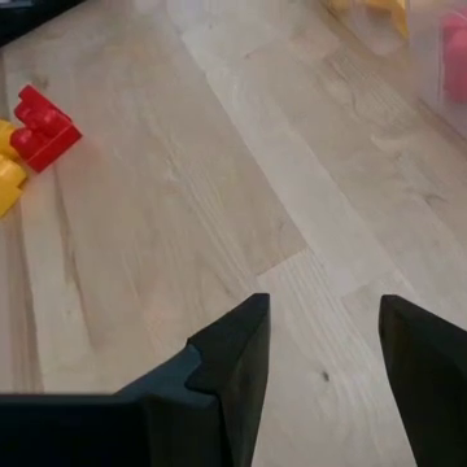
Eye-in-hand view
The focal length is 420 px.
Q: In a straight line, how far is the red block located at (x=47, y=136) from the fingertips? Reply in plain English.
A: The gap between the jaw tips and the red block located at (x=47, y=136) is about 44.6 cm.
